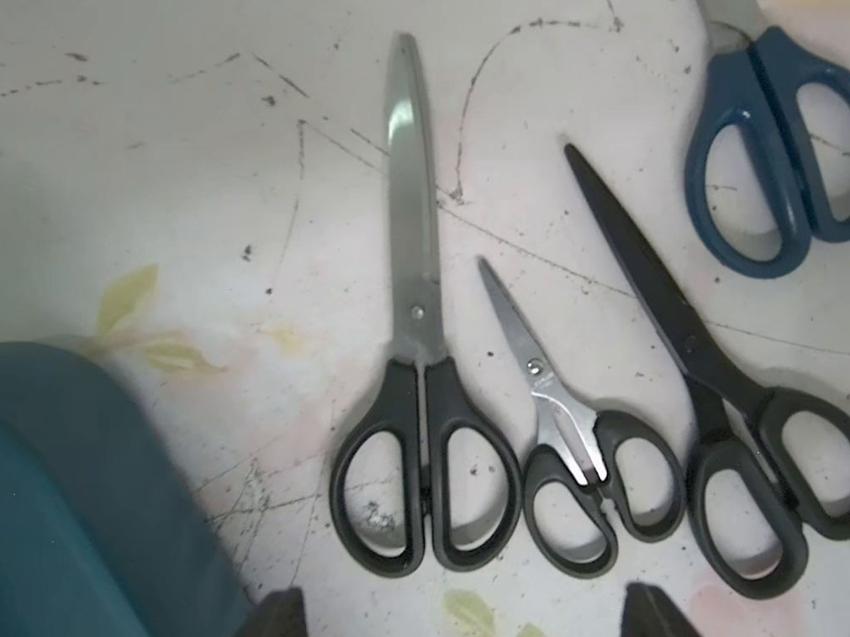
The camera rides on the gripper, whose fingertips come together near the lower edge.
* **the storage box at column 76, row 438 left-right relation to gripper:** left
* **fingertips to the storage box at column 76, row 438 along approach axis:** 5.6 centimeters
